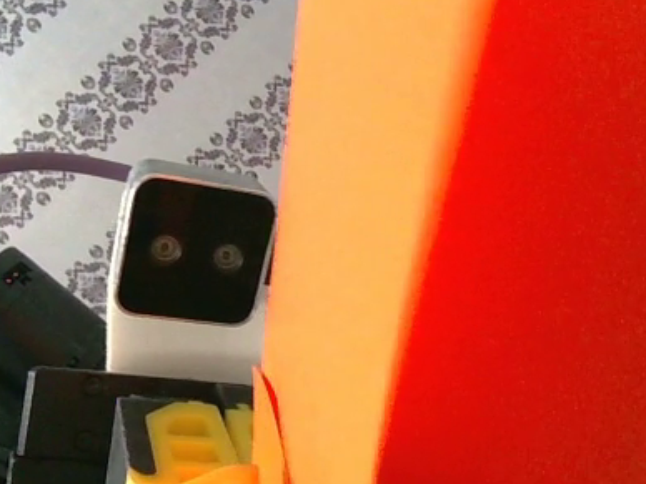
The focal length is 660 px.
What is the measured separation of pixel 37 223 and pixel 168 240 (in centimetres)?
50.2

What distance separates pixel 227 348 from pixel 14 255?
115 mm

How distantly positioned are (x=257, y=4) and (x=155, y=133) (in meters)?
0.181

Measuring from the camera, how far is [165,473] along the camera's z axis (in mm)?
136

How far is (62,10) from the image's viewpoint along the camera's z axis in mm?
662

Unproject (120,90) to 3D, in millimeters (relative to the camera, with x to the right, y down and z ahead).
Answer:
(-213, -159, 676)

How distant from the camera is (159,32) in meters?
0.686

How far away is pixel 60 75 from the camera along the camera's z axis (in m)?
0.661

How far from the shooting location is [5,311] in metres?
0.238

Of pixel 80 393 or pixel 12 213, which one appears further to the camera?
pixel 12 213

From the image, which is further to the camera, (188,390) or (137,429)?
(188,390)

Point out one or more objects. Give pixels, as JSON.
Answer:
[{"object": "paper", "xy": [578, 178]}]

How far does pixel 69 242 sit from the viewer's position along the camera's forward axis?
63.3 cm

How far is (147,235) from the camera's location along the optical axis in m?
0.183

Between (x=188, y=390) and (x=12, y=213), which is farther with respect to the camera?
(x=12, y=213)

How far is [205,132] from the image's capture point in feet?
2.315

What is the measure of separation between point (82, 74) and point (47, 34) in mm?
53

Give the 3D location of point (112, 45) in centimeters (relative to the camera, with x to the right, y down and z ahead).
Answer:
(-22.1, -20.6, 67.4)
